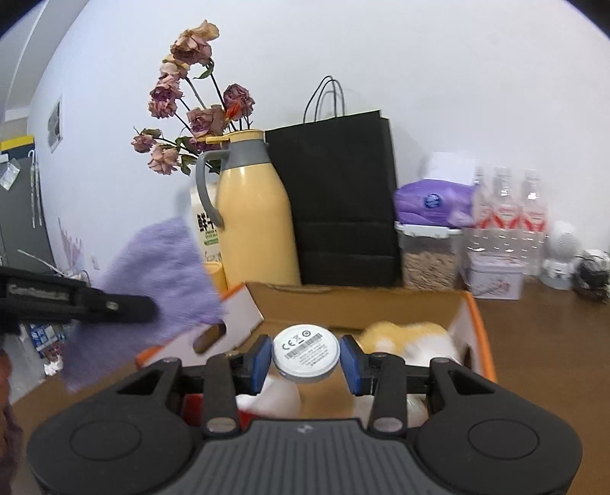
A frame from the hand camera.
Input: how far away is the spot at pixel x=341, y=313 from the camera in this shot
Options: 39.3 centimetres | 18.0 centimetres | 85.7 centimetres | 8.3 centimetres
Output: 39.3 centimetres
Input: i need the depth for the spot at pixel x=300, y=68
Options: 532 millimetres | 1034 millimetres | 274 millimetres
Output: 532 millimetres
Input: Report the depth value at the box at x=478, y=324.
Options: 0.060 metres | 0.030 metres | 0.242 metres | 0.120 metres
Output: 0.242 metres
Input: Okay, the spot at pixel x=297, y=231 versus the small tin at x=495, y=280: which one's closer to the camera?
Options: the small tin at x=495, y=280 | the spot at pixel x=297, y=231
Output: the small tin at x=495, y=280
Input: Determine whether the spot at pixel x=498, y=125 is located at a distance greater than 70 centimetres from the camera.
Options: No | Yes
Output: No
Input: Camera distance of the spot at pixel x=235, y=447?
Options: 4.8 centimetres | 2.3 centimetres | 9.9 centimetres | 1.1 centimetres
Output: 4.8 centimetres
